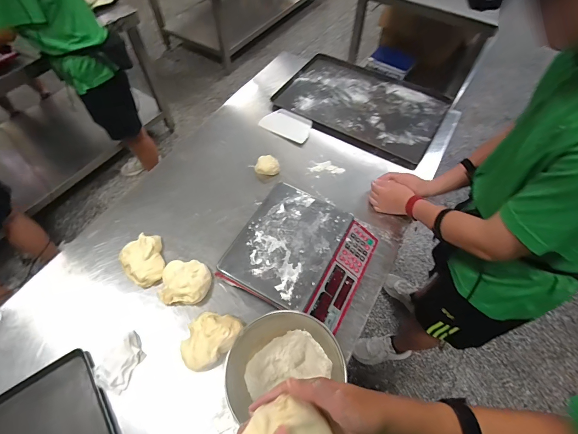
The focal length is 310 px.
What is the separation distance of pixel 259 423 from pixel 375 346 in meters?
1.146

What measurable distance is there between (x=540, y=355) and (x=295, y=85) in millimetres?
1573

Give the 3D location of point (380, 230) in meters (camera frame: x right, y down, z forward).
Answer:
(0.257, 0.038, 0.871)

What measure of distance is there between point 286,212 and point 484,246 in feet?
1.436

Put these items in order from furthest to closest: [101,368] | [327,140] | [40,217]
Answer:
1. [40,217]
2. [327,140]
3. [101,368]

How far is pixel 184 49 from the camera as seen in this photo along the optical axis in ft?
7.872

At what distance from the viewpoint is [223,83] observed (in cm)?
234.6

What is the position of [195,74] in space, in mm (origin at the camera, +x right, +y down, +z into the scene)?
(-691, -1050, 2301)

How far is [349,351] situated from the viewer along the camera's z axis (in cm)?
71.1

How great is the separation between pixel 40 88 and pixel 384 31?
2309 mm

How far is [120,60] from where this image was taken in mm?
1287

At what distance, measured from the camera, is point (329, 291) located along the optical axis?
0.721 metres

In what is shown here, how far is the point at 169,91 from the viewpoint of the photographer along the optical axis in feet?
7.470

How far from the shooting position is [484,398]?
51.14 inches

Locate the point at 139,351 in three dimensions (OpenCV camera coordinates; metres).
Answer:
(-0.335, 0.300, 0.695)

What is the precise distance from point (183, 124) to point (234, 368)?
1.839 meters

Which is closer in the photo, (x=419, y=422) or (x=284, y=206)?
(x=419, y=422)

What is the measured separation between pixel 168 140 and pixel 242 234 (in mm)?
1593

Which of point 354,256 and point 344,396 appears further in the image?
point 354,256

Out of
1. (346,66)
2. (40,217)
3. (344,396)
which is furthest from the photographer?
(40,217)

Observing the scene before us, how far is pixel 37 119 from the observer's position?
2.078 m

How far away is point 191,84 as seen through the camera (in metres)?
2.269

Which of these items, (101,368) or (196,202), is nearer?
(101,368)
